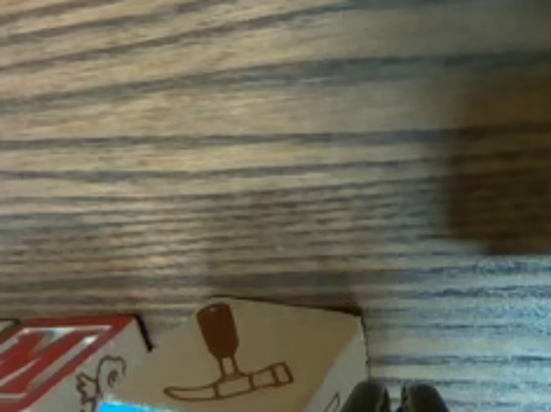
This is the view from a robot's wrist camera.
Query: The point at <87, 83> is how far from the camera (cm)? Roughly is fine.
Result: The camera is separated from the point at <87, 83> by 13 cm.
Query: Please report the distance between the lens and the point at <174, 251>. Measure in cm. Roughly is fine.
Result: The point at <174, 251> appears at a camera distance of 14 cm.
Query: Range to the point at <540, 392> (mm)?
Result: The point at <540, 392> lies at roughly 116 mm from the camera.
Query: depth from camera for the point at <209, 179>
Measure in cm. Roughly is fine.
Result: In camera coordinates, the point at <209, 179> has a depth of 13 cm.
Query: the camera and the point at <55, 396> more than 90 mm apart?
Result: yes
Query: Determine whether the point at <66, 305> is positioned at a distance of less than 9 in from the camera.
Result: yes
